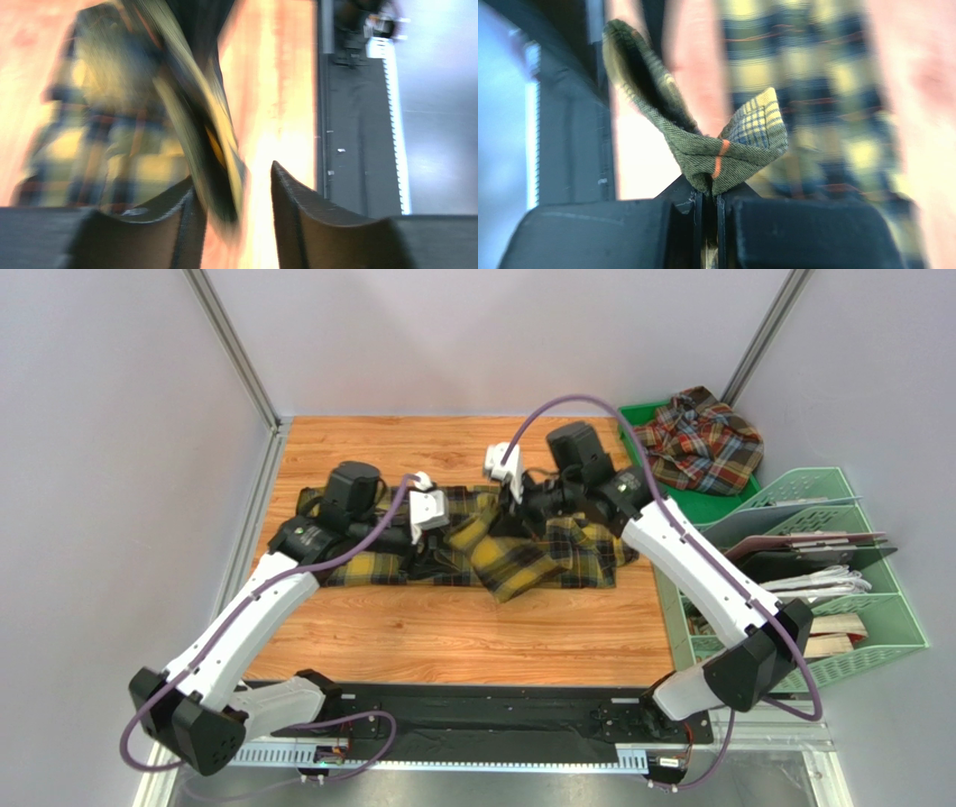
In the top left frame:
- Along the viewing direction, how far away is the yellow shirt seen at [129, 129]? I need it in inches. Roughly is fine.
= 15
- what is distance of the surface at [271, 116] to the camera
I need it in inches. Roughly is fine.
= 17
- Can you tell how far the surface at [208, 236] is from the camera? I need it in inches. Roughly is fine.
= 14
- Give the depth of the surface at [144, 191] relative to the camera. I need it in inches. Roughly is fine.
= 14
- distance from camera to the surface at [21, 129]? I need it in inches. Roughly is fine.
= 16
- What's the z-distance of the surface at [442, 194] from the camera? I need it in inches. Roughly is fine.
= 16
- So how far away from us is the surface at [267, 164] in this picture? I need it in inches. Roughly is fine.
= 16
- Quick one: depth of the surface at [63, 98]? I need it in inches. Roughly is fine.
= 16
